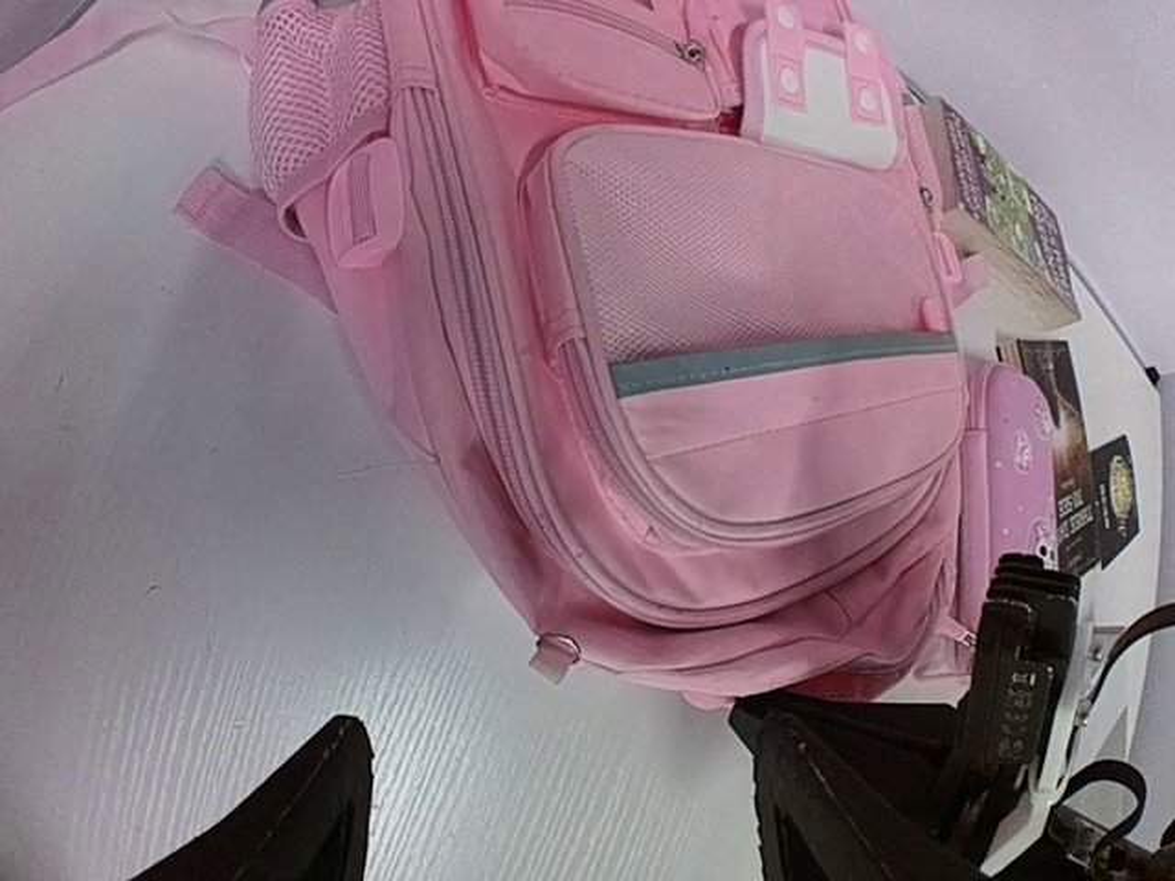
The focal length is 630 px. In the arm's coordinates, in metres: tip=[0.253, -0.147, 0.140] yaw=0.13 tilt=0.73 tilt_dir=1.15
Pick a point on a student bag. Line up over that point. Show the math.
Student bag: pixel (737, 423)
Going straight down, the gripper lands at: (412, 622)
Gap right in the picture ≈ 0.085 m
Gap up in the picture ≈ 0.069 m
Picture right, in the arm's axes = (cos(yaw), sin(yaw)) = (cos(0.13), sin(0.13)) = (0.992, 0.130)
Picture up, in the arm's axes = (-sin(yaw), cos(yaw)) = (-0.130, 0.992)
Move = gap right × picture right + gap up × picture up = 0.085 × (0.992, 0.130) + 0.069 × (-0.130, 0.992) = (0.075, 0.079) m
New position = tip + move = (0.253, -0.147) + (0.075, 0.079) = (0.328, -0.068) m
Length of the move = √(0.075² + 0.079²) = 0.109 m
Lined up to begin with (within 0.02 m)? 0.109 ≥ 0.02, so no
